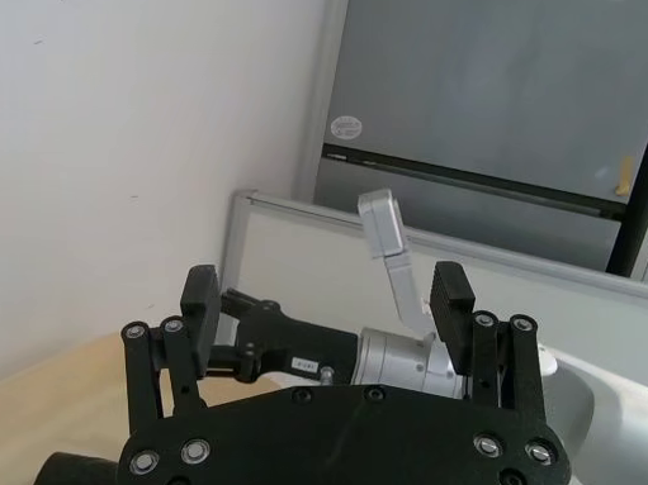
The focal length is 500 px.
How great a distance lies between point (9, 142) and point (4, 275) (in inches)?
5.36

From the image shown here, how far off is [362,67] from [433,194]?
313 mm

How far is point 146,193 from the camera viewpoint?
64.8 cm

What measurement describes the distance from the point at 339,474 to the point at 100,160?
1.768ft

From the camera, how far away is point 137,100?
22.92 inches

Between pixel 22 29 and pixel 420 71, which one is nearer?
pixel 22 29

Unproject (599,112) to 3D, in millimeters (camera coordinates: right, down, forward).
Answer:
(542, -258, 992)

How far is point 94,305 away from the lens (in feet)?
2.039

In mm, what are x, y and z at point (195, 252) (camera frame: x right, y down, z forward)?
(-210, 16, 811)

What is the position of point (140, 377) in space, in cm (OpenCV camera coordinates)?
(-5.3, 3.9, 14.2)

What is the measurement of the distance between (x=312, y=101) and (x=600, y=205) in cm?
63.4

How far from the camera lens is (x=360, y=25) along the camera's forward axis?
1044mm

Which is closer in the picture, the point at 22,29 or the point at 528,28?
the point at 22,29

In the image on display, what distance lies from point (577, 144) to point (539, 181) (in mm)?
100

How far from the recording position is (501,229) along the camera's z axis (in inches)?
43.02

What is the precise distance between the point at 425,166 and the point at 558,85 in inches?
11.87

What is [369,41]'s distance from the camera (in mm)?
1047

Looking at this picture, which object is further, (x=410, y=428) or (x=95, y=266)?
(x=95, y=266)

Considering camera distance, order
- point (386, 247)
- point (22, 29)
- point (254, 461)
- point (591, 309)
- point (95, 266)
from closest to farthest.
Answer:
point (254, 461), point (386, 247), point (22, 29), point (95, 266), point (591, 309)

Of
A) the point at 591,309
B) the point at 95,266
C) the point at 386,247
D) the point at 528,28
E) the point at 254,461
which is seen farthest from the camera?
the point at 528,28

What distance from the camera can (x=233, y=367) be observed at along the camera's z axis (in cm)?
37.7

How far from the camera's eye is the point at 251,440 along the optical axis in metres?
0.112

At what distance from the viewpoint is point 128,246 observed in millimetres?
649
